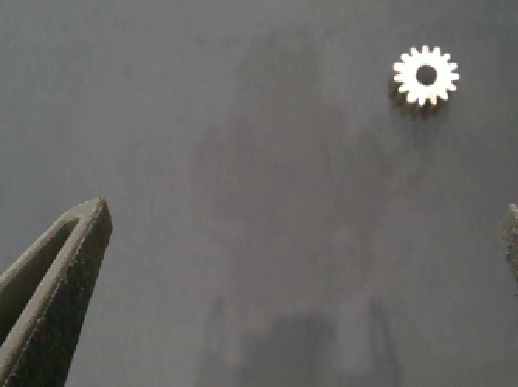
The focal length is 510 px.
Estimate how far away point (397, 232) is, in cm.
34.8
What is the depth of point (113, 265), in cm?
36.0
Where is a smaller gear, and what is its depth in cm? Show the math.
Position in the image: (427, 76)
Opposite edges: (394, 76), (458, 76)
Size in the image = 458 - 394 = 64 px
Physical size ≈ 4.2 cm
Distance = focal length × physical size / size in the image = 510 × 4.2 / 64 = 33.5 cm
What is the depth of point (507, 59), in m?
0.358
